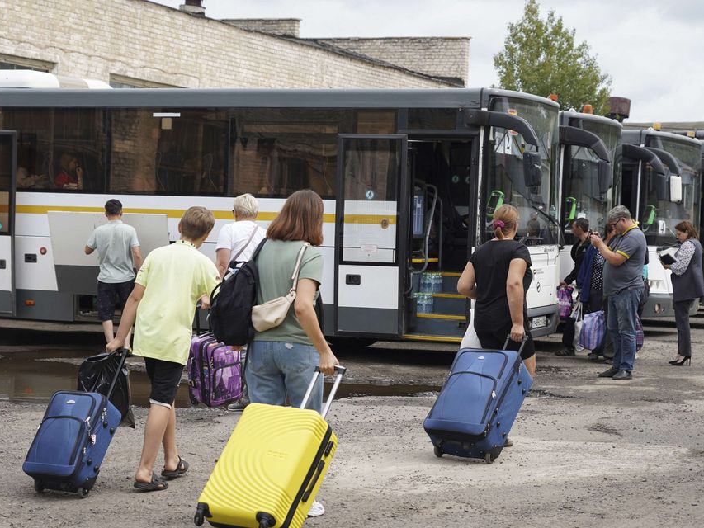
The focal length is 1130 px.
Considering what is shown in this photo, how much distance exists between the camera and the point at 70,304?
45.8 feet

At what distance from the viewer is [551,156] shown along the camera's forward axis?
13.5m

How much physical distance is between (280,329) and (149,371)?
46.7 inches

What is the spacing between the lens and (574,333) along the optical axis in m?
14.4

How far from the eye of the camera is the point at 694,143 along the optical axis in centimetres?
1920

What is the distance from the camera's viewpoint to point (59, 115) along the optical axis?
13990 mm

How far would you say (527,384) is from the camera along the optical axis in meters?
8.06

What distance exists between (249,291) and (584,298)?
869cm

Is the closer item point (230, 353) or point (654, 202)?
point (230, 353)

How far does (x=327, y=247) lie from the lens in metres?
12.8

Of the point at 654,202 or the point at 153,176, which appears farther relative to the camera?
the point at 654,202

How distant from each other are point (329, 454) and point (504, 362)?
2451mm

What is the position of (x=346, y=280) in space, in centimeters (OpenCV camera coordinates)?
(-7, 18, 1278)

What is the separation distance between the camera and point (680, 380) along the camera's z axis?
12163mm

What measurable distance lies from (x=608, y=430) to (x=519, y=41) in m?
31.9

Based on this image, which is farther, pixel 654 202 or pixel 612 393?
pixel 654 202

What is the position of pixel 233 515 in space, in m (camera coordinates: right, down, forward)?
(-0.55, 1.17, 5.24)

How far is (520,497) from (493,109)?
6.60 metres

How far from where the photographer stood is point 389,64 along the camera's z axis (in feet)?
115

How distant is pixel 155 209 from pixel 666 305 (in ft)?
27.0

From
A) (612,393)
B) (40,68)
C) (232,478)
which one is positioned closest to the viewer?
(232,478)

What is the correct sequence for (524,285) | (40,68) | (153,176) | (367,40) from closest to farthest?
1. (524,285)
2. (153,176)
3. (40,68)
4. (367,40)

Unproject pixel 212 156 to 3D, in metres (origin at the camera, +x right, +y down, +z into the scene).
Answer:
(-1.66, -1.28, 13.38)
